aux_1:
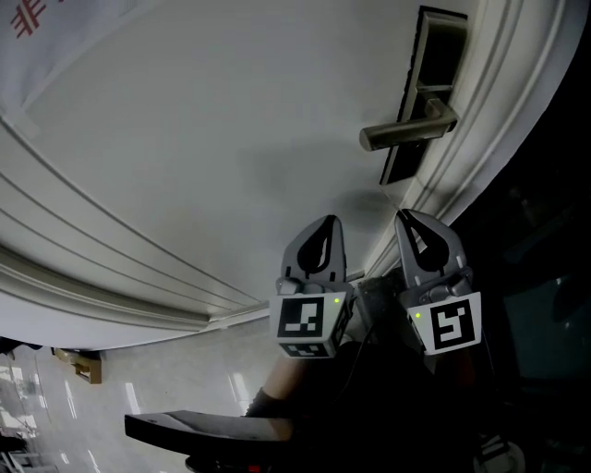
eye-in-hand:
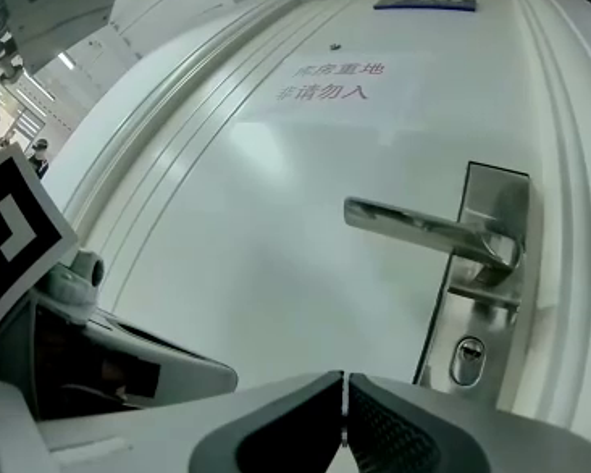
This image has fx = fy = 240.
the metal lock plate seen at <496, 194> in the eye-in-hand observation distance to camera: 192 mm
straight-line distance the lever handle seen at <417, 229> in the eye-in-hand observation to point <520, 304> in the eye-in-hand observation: 114 mm
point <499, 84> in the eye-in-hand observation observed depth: 254 mm
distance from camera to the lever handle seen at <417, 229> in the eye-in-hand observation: 153 mm
